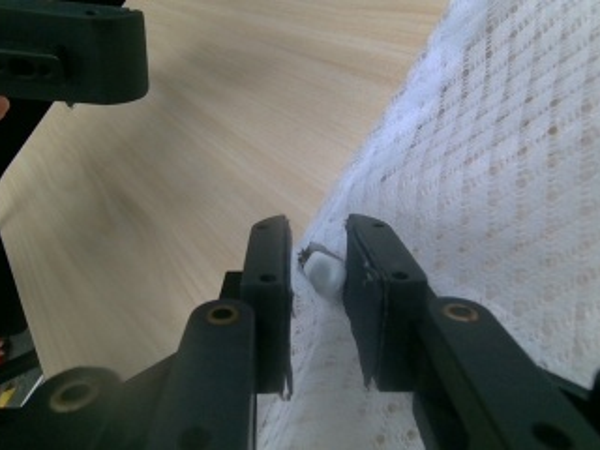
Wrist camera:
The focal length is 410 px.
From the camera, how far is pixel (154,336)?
That's 16.4 centimetres.
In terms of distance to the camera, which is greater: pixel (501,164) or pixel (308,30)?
It's pixel (308,30).
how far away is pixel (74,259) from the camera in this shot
I'd estimate 21.6 centimetres.
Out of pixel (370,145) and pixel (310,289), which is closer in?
Pixel (310,289), by the look of it.
